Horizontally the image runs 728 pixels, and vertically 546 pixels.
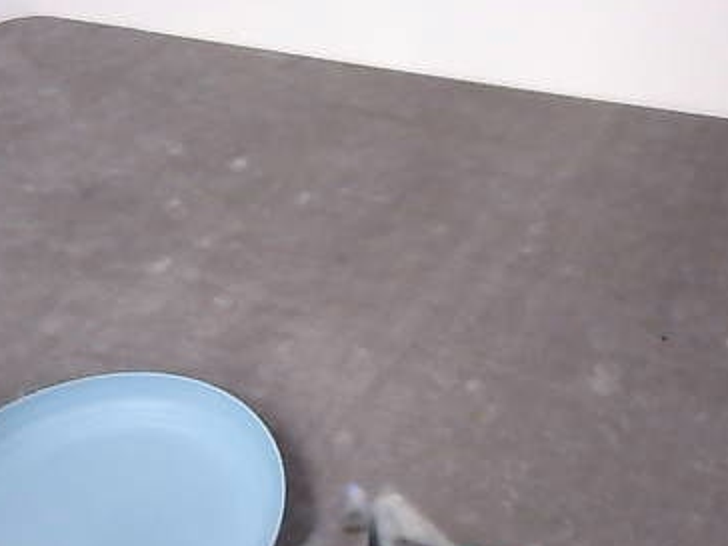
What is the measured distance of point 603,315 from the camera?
1.878 feet

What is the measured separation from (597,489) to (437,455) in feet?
0.28

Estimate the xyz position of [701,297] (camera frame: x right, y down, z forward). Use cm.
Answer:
(21.7, 1.6, 57.9)

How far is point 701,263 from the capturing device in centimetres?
60.8

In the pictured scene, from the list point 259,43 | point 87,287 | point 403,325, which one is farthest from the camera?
point 259,43

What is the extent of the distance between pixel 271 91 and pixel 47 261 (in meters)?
0.29

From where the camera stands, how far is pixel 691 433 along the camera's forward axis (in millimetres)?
490

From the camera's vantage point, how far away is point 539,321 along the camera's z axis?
574 mm

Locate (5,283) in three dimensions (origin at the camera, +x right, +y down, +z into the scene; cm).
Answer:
(-25.7, 0.8, 65.1)

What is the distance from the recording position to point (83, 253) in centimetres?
67.4

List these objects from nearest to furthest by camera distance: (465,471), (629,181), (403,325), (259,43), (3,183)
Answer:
(465,471)
(403,325)
(629,181)
(3,183)
(259,43)

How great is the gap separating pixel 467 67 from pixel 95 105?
1.142 ft

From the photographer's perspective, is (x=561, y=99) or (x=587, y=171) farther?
(x=561, y=99)

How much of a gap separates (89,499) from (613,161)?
0.47m

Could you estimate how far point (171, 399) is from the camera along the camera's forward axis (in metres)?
0.53

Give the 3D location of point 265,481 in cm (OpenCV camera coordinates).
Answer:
(-5.2, 10.9, 46.8)

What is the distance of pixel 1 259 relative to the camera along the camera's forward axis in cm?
67.5

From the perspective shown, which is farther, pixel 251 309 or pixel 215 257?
pixel 215 257

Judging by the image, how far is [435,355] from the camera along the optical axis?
0.56 meters

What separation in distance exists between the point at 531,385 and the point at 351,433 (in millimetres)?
111

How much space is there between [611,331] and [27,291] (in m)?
0.40

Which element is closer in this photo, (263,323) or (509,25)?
(263,323)

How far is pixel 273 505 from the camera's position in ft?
1.49
